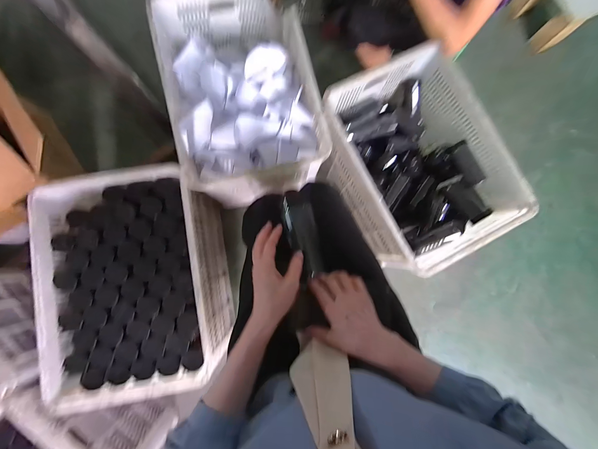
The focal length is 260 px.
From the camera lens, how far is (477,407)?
330 millimetres

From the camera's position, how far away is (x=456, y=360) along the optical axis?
3.305 feet

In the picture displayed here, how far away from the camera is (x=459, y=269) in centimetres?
106.2

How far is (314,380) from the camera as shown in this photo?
361mm

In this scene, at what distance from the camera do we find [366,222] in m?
0.907

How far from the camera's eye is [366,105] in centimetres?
89.1

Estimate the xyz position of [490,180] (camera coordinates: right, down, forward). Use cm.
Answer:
(62.4, -14.3, 83.1)

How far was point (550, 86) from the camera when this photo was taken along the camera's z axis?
3.616ft

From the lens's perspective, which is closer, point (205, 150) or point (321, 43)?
point (205, 150)

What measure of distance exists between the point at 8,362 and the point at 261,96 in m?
1.008

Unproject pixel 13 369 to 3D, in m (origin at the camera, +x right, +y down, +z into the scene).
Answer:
(-0.757, 0.383, 0.678)

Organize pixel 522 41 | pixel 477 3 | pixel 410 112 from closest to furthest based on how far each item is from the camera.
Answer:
1. pixel 477 3
2. pixel 410 112
3. pixel 522 41

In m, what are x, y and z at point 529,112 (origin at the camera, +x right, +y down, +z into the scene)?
(1.089, -0.528, 1.206)

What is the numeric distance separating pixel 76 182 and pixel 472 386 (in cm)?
101.1

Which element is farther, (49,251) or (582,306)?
(582,306)

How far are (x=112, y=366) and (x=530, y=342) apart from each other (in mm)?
1502

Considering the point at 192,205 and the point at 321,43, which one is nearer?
the point at 192,205

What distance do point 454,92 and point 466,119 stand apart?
9.5 centimetres

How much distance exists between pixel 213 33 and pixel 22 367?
1.164 m

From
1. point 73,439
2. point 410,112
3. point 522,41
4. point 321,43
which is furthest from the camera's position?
point 522,41

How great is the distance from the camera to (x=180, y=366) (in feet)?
2.319

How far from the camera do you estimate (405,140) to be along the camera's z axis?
101.0cm

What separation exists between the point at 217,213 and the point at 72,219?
432 mm
